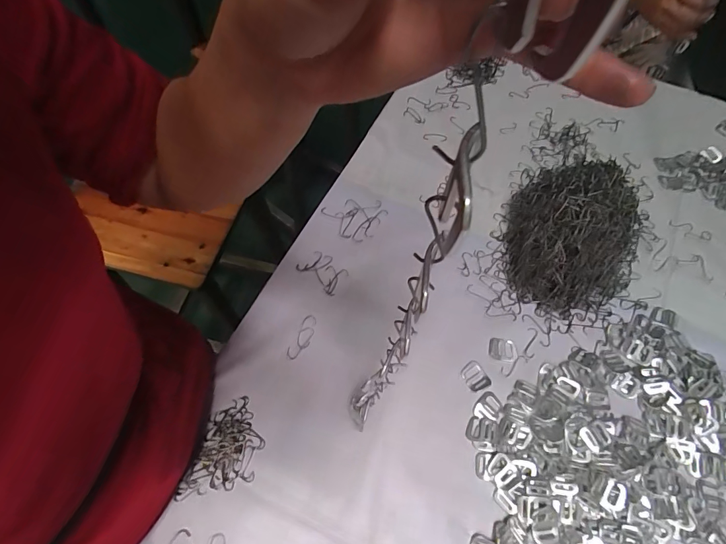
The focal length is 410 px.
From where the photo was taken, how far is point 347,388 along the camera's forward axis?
464 mm

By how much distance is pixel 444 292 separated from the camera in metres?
0.511

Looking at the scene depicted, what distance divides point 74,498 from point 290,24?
348 millimetres

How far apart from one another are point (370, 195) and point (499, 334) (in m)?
0.261

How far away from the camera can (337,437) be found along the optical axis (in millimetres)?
446

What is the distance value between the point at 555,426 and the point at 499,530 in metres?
0.121

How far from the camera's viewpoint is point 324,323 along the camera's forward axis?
496 millimetres

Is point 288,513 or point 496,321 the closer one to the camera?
point 288,513

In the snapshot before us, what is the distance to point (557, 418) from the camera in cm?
44.3

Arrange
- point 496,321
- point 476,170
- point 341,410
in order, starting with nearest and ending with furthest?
1. point 341,410
2. point 496,321
3. point 476,170

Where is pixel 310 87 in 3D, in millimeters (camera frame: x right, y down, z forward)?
(-18, -65, 144)

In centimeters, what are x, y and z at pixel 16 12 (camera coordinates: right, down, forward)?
(-15.9, -11.9, 18.9)

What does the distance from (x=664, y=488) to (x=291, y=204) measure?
3.766ft

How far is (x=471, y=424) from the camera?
448 millimetres

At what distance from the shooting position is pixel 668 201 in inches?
24.27

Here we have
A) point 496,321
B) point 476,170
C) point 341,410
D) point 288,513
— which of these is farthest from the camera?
point 476,170

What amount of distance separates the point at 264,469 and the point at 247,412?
60 millimetres

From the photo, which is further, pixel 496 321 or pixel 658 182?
pixel 658 182

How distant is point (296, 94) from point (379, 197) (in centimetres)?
43.9

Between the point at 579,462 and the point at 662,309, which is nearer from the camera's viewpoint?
the point at 579,462

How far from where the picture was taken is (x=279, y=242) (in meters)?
1.117

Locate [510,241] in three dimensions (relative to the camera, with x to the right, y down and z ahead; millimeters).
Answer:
(202, -42, 558)

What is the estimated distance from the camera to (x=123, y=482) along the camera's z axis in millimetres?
322
